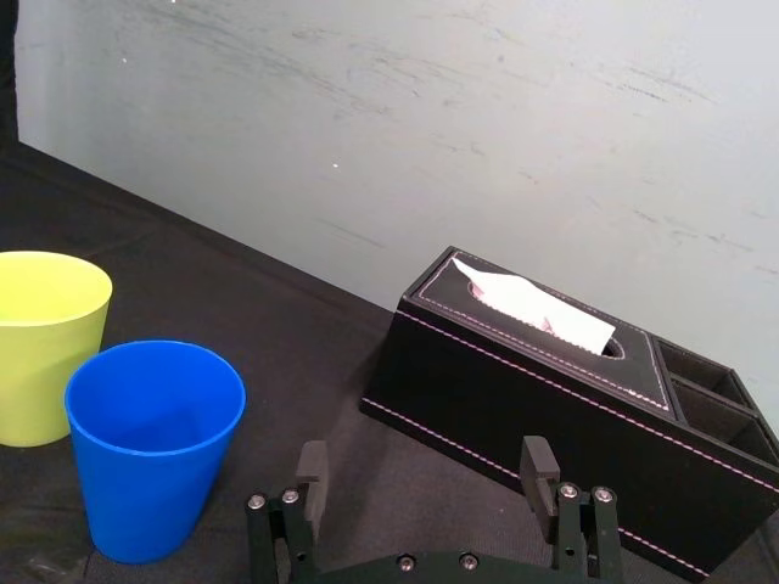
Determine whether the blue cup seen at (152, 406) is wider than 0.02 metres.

Yes.

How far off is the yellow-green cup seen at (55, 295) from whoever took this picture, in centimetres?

The camera is 24.6 centimetres from the yellow-green cup seen at (55, 295).

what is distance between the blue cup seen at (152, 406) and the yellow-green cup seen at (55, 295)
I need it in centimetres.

About 8.6 centimetres apart.

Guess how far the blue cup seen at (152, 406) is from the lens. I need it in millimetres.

It's roughly 221 millimetres from the lens.

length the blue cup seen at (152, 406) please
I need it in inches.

3.6 inches.

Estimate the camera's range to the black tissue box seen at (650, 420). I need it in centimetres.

Roughly 26.4 centimetres.

